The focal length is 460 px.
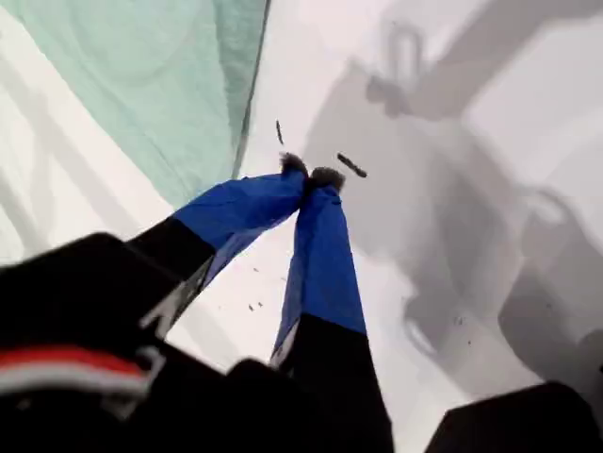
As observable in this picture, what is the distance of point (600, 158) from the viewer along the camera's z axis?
0.131 m
